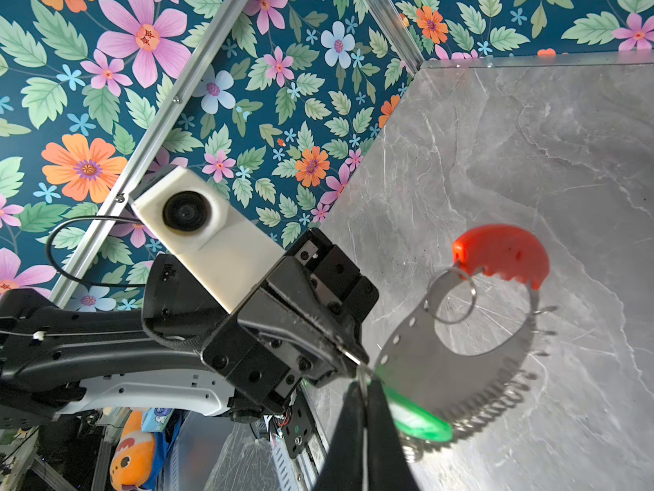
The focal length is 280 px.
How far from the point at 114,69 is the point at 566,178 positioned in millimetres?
757

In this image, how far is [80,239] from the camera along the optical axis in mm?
626

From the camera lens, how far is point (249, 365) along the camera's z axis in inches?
6.71

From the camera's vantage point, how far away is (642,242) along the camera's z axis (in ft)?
0.844

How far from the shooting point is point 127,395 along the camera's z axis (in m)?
0.383

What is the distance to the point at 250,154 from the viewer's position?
26.90 inches

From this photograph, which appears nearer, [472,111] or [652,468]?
[652,468]

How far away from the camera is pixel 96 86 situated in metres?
0.539

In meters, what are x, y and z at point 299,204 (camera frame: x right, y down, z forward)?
(-0.070, -0.109, 0.785)

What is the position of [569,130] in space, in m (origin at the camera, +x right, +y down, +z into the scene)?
(0.352, -0.157, 0.352)

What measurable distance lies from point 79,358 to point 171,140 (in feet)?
1.483

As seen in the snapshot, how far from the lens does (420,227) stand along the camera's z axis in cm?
49.3

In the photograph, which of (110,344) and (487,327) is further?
(487,327)

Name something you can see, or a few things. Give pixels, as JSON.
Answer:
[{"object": "larger silver ring", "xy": [452, 298]}, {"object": "green-headed key", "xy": [416, 420]}, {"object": "red segment", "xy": [501, 255]}]

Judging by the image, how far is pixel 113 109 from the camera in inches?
22.02

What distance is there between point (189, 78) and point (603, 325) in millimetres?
732

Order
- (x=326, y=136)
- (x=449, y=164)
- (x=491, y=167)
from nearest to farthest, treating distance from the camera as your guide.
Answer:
(x=491, y=167), (x=449, y=164), (x=326, y=136)

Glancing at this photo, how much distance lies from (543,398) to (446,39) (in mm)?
673
